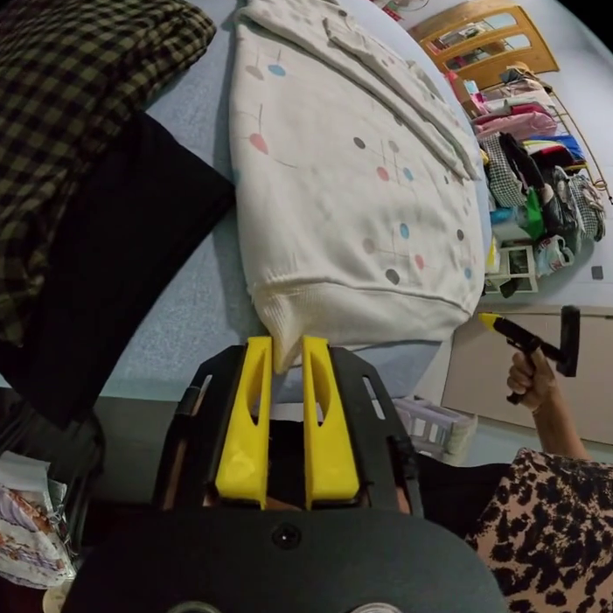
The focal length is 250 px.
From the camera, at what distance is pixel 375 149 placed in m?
0.293

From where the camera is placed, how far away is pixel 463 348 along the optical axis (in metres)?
2.371

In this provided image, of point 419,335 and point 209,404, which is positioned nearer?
point 209,404

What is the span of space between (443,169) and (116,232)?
1.725 feet

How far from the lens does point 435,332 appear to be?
14.22 inches

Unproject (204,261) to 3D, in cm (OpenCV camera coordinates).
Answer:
(-7.7, -3.6, 17.8)

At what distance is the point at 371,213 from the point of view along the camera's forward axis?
28.1 cm

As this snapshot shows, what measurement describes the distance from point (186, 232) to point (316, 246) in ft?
0.369

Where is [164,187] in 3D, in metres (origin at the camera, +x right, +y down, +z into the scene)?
(-0.098, -0.088, 0.149)

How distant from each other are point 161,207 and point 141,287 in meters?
0.058

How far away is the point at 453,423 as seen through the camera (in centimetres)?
133.6

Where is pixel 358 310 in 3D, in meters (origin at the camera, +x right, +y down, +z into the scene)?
(0.051, 0.004, 0.242)

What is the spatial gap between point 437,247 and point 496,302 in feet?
7.682

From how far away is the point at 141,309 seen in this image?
5.70 inches

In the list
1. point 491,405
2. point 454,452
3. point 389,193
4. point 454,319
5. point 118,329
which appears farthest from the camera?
point 491,405

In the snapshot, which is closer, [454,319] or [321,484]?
[321,484]

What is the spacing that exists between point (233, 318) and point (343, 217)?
15.5 cm

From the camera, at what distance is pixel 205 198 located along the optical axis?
167 millimetres

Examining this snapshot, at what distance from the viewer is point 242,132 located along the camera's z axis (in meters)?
0.182

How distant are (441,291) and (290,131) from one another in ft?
1.034

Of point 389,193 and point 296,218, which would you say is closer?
point 296,218

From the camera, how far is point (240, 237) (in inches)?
7.29

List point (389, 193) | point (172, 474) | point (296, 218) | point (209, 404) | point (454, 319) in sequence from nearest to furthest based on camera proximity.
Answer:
point (172, 474), point (209, 404), point (296, 218), point (389, 193), point (454, 319)
